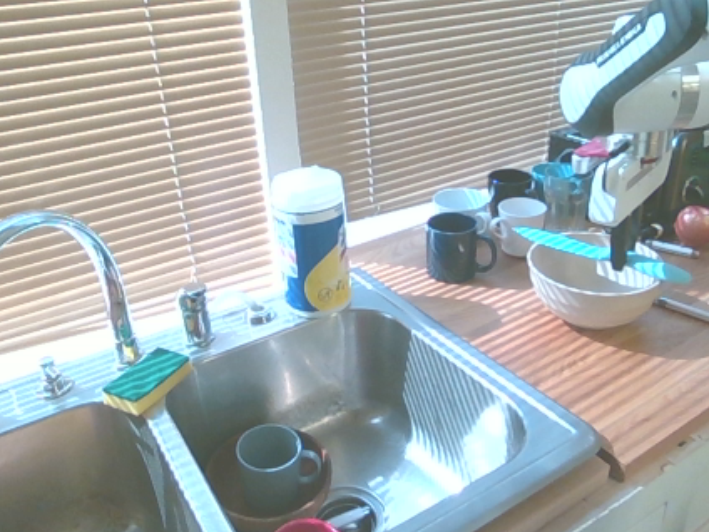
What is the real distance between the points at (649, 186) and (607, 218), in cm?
12.5
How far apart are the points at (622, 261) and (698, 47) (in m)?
0.421
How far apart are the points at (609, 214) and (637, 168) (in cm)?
8.3
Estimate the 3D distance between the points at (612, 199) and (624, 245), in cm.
12.2
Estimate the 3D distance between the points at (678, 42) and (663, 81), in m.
0.149
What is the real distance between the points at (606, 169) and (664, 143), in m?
0.094
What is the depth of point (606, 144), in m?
0.856
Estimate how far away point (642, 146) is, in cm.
82.6
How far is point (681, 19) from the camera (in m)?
0.559
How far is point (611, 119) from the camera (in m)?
0.717
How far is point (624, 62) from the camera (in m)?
0.640
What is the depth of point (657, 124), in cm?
72.9
